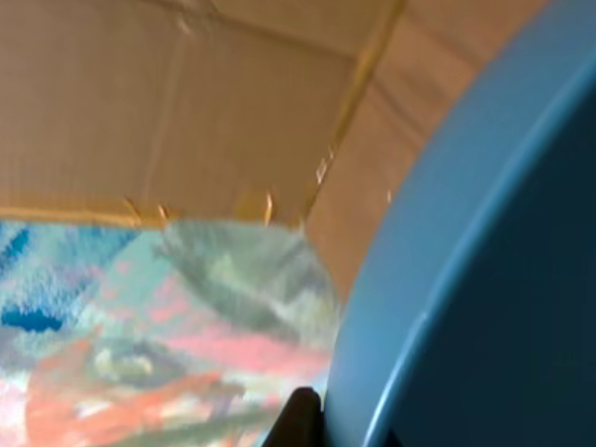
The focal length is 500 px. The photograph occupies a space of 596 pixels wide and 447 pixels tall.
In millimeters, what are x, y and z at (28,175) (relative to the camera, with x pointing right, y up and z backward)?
(-244, 43, -465)

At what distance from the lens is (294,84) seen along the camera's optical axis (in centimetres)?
50.0

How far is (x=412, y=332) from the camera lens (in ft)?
0.200

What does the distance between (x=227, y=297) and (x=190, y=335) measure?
0.257 ft

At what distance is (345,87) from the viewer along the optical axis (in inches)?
20.46

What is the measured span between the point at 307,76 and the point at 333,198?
132 mm

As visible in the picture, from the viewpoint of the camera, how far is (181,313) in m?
0.653

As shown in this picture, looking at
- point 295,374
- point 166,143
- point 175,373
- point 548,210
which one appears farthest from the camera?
point 295,374

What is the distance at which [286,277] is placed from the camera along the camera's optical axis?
68.2 cm

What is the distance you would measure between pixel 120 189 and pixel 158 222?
59mm

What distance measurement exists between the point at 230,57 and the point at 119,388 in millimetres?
488

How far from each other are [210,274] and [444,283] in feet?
1.919

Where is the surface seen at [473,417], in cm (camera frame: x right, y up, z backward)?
(4.5, -5.0, -12.2)

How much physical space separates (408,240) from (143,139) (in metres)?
0.446

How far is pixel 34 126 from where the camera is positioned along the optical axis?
442 mm

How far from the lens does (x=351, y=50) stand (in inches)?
19.54

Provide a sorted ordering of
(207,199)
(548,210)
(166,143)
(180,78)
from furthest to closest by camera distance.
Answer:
(207,199)
(166,143)
(180,78)
(548,210)

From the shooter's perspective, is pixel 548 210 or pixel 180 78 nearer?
pixel 548 210

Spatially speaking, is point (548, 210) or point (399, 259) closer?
point (399, 259)

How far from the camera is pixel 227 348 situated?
0.734 meters

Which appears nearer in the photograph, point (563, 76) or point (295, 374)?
point (563, 76)

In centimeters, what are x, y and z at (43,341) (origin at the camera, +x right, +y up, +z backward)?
(-29.8, -13.9, -59.5)

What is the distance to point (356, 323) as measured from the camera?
0.081m
